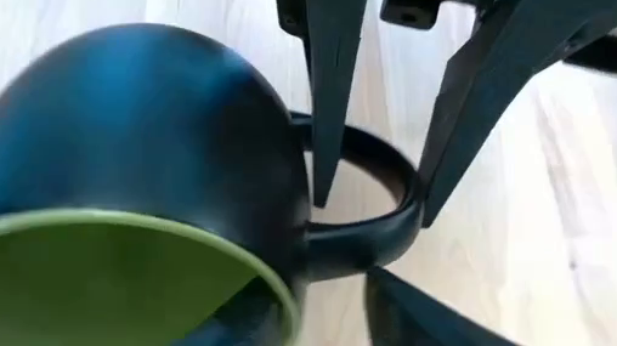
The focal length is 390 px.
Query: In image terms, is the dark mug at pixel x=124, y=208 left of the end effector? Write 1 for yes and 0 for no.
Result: 1
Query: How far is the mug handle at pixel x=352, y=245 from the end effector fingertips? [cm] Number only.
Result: 1.5
